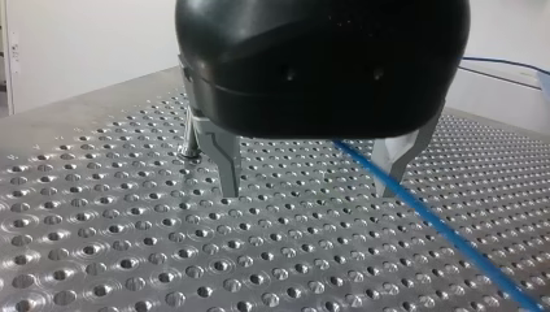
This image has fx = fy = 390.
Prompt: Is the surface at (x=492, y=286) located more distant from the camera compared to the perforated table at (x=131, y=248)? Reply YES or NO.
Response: YES

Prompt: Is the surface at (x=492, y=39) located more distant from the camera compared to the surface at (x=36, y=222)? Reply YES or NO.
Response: YES

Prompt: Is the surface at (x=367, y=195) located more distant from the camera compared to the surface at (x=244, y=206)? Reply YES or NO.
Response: YES

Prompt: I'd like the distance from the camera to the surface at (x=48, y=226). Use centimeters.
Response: 20.2

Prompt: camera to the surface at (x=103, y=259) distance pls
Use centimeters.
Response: 19.0

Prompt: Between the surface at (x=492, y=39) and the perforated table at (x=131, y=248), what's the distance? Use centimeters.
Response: 137.6

